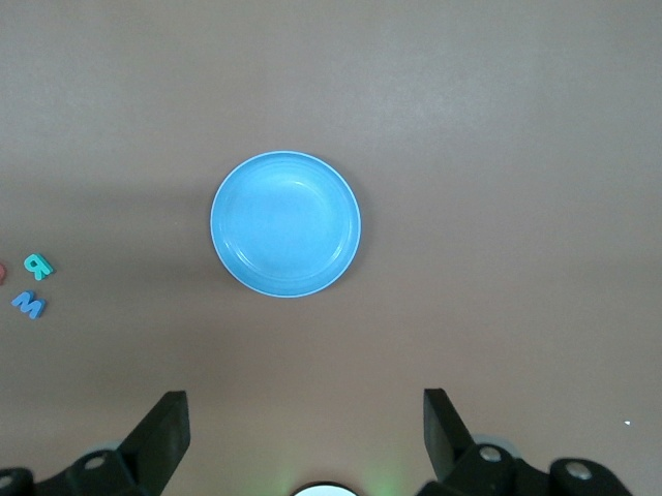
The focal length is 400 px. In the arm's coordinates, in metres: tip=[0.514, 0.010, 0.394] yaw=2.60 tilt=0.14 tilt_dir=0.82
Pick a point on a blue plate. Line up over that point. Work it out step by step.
Blue plate: at (287, 223)
Going straight down, the gripper lands at: (330, 220)
Offset right in the image ≈ -0.058 m
Offset up in the image ≈ -0.004 m
Image right, in the arm's axes = (cos(yaw), sin(yaw)) = (cos(2.60), sin(2.60)) = (-0.857, 0.516)
Image up, in the arm's axes = (-sin(yaw), cos(yaw)) = (-0.516, -0.857)
Move = offset right × image right + offset up × image up = -0.058 × (-0.857, 0.516) + (-0.004) × (-0.516, -0.857) = (0.052, -0.027) m
New position = tip + move = (0.514, 0.010) + (0.052, -0.027) = (0.566, -0.017) m
Distance to move = √(0.052² + (-0.027)²) = 0.059 m
Lined up before moving (within 0.02 m)? 0.059 ≥ 0.02, so no
